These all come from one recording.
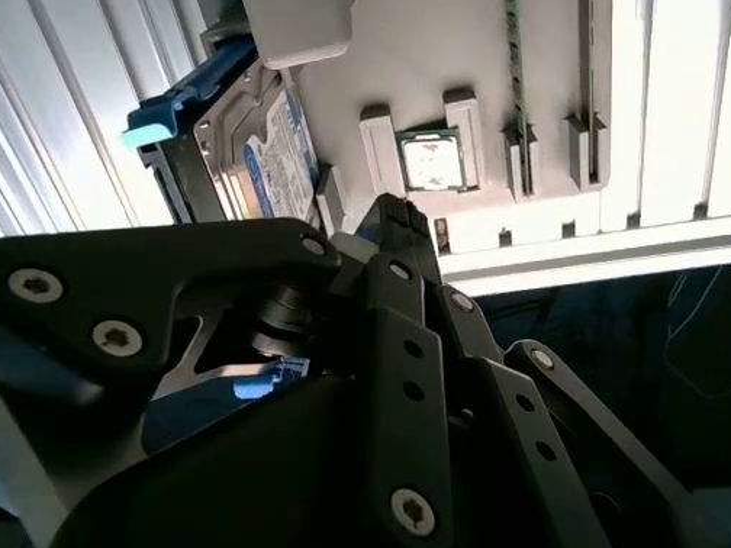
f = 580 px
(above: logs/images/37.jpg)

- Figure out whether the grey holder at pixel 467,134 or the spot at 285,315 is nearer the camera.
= spot at 285,315
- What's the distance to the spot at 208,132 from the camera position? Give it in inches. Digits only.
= 7.5
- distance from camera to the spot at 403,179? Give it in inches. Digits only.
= 13.3
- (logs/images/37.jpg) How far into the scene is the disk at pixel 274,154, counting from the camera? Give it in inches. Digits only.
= 10.1
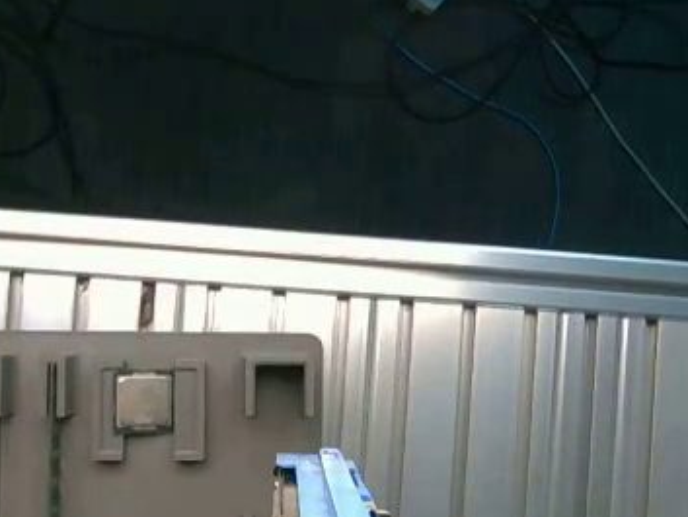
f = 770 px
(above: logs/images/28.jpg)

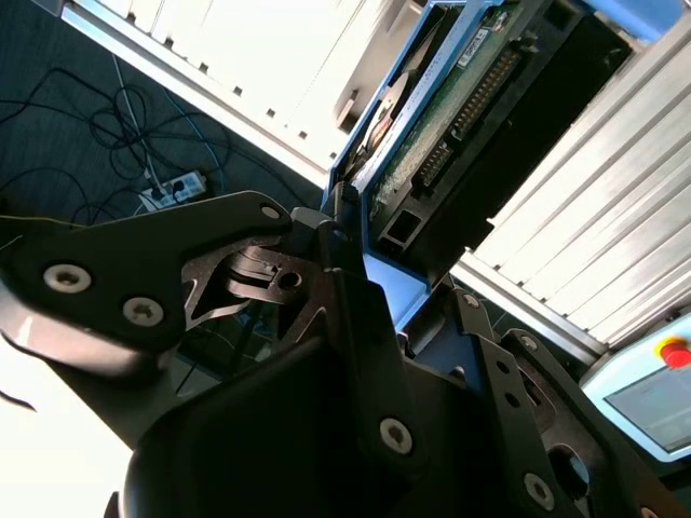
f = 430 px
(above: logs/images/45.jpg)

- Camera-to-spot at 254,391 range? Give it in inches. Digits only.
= 2.7
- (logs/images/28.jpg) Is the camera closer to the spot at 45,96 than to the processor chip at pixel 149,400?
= no
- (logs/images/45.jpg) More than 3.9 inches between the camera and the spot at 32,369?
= no
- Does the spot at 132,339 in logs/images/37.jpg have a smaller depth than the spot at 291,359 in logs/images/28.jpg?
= yes
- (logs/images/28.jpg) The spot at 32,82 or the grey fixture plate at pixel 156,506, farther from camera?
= spot at 32,82
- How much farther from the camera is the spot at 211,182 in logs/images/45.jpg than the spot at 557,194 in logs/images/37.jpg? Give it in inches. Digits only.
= 41.6
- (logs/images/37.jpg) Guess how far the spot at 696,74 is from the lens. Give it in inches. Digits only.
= 12.3
